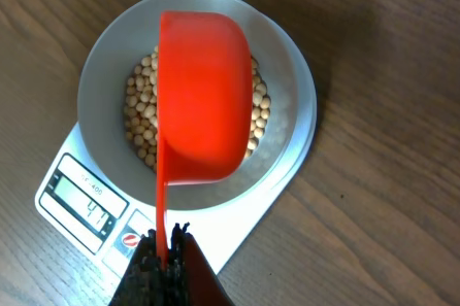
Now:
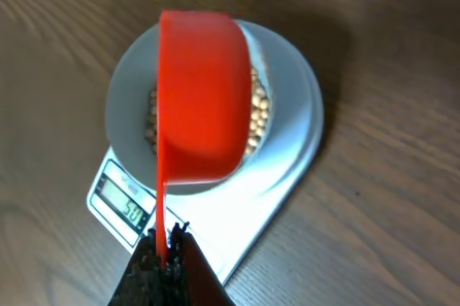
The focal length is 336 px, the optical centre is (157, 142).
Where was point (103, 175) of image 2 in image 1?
[57, 172]
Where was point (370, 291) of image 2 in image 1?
[348, 291]
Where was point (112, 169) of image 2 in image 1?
[69, 165]
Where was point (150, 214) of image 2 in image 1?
[117, 217]
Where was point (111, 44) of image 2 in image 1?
[65, 12]
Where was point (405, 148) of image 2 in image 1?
[390, 153]
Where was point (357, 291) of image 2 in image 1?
[336, 292]
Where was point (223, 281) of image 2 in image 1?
hidden
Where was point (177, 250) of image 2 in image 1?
on the gripper
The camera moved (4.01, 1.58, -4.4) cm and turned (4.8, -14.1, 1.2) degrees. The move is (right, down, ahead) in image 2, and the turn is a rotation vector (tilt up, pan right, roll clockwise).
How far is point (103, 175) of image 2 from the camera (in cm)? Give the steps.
In image 1: (57, 172)
Lens distortion: small
Without the rotation = (57, 172) rotated by (-4.8, 14.1, -1.2) degrees = (143, 200)
Disparity in x = 143 − 103 = 40 px
Pixels from centre = 143 − 157 = -14 px
Depth = (focal length × move right − pixels from centre × move ahead) ÷ disparity = (336 × 4.01 − (-14) × (-4.4)) ÷ 40 = (1347.36 − 61.6) ÷ 40 = 1285.76 ÷ 40 = 32.1 cm
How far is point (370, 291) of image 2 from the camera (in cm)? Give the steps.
In image 1: (348, 291)
Lens distortion: small
Without the rotation = (348, 291) rotated by (-4.8, 14.1, -1.2) degrees = (497, 356)
Disparity in x = 497 − 370 = 127 px
Pixels from centre = 497 − 157 = 340 px
Depth = (focal length × move right − pixels from centre × move ahead) ÷ disparity = (336 × 4.01 − 340 × (-4.4)) ÷ 127 = (1347.36 − (-1496)) ÷ 127 = 2843.36 ÷ 127 = 22.4 cm
